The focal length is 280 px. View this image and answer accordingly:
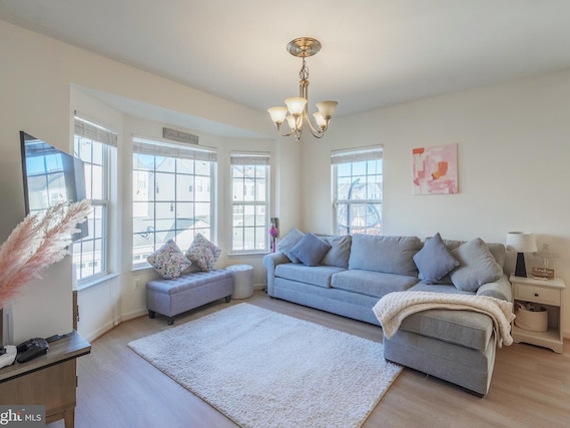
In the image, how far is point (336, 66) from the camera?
2.72m

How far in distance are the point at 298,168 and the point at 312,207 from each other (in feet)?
2.34

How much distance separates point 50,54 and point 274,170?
9.48 feet

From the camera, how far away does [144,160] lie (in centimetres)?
360

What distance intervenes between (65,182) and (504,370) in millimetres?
3601

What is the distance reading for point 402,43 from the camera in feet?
7.54

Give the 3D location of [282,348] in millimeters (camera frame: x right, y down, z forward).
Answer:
(-13, 1246, 2585)

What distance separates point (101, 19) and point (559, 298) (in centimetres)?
441

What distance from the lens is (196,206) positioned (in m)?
4.15

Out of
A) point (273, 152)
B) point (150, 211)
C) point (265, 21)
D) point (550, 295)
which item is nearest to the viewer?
point (265, 21)

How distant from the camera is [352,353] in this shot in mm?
2480

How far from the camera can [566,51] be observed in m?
2.36

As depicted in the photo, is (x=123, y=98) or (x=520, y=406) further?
(x=123, y=98)

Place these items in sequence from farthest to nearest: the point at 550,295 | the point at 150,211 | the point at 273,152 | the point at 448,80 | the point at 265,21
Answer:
the point at 273,152
the point at 150,211
the point at 448,80
the point at 550,295
the point at 265,21

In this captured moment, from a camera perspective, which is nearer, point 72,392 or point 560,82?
point 72,392

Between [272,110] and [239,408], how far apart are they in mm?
2208

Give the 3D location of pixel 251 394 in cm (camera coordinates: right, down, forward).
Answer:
(-23, 127, 197)

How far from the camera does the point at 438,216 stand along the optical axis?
11.3ft

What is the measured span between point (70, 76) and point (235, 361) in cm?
280

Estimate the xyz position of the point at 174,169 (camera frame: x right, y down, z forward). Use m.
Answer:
(-1.51, -0.61, 3.90)

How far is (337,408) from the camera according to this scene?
1.81 meters

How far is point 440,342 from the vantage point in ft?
6.64

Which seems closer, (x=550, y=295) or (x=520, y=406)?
(x=520, y=406)
